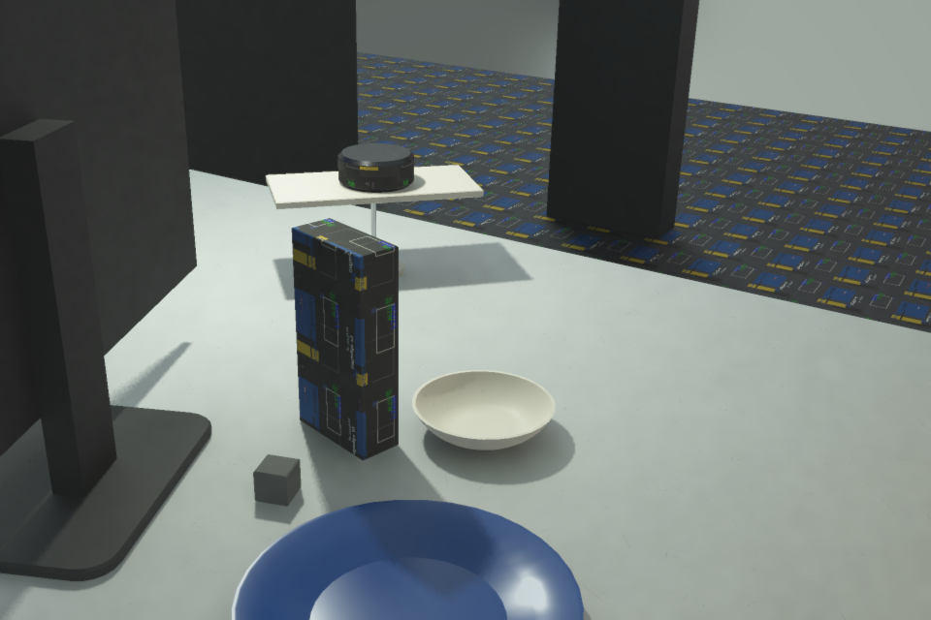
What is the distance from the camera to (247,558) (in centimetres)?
73.3

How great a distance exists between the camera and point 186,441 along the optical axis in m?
0.855

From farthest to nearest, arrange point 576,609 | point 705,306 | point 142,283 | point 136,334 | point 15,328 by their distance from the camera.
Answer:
point 705,306, point 136,334, point 142,283, point 15,328, point 576,609

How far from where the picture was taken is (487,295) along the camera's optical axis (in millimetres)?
1174

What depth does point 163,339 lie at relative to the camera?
1050mm

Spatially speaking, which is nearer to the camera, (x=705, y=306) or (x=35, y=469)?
(x=35, y=469)

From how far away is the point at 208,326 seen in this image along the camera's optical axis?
1.080 meters

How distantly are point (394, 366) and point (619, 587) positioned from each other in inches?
9.90

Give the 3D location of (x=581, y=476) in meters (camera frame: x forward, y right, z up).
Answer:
(0.841, 0.093, -0.133)

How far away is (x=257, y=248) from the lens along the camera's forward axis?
1.292m

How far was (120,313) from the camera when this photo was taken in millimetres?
875

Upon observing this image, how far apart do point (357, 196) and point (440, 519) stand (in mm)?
483

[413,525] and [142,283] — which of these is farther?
[142,283]

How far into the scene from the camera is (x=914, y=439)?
90.8 cm

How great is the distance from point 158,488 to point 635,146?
2501 mm

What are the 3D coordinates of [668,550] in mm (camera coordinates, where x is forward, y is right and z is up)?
(754, 146, -173)

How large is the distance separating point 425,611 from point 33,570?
0.265 m
